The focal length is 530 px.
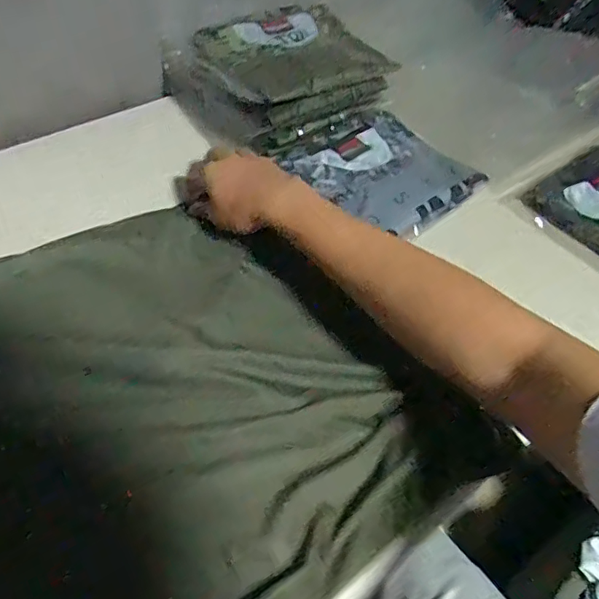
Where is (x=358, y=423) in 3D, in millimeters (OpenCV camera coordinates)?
(48, 99, 425)

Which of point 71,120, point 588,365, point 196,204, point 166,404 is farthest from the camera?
point 71,120

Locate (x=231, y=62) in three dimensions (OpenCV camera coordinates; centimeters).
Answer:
(-7.9, -27.6, 61.4)

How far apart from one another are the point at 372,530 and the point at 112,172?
0.53 m

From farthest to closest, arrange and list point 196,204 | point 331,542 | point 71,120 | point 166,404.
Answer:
point 71,120 → point 196,204 → point 166,404 → point 331,542

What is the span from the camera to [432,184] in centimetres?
58.7

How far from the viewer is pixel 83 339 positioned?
487mm

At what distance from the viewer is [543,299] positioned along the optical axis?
683 millimetres

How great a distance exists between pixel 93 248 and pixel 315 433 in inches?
12.06

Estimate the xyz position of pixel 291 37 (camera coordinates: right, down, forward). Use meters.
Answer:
(-0.009, -0.324, 0.654)

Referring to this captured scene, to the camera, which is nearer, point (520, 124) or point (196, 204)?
point (196, 204)

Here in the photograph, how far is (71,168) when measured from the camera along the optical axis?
656mm

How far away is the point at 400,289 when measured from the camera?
0.40m

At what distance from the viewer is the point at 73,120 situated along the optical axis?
652 millimetres

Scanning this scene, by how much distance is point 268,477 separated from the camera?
410mm

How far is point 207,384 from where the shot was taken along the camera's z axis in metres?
0.45

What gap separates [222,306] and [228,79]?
0.27 m

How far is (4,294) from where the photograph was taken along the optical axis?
1.672ft

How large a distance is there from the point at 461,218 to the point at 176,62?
43.1 centimetres

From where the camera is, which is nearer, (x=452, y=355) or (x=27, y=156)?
(x=452, y=355)

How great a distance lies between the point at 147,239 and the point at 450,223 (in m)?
0.42

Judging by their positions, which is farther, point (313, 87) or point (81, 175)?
point (81, 175)

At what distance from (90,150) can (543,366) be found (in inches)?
22.60
